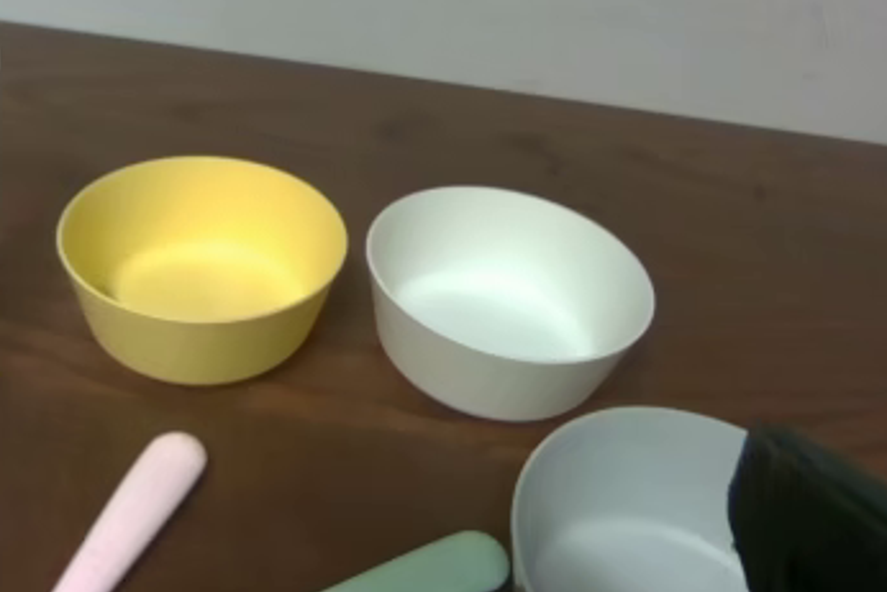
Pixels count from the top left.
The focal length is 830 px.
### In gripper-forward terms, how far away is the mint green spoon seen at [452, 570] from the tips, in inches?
4.7 in more.

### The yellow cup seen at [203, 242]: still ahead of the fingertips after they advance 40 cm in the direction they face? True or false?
false

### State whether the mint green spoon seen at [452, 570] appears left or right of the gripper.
Confirmed: right.

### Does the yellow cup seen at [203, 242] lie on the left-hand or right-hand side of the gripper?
Left.

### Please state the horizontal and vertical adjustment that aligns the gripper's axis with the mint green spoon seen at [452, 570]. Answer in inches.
You'd move 1.6 in right and 6.0 in down.

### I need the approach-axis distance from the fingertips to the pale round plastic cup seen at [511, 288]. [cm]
Approximately 25.7 cm.

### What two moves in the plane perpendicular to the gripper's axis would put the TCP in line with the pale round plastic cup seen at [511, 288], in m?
Move 0.085 m right and 0.134 m down.

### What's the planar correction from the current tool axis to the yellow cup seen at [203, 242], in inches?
Shift 2.3 in left and 4.6 in down.

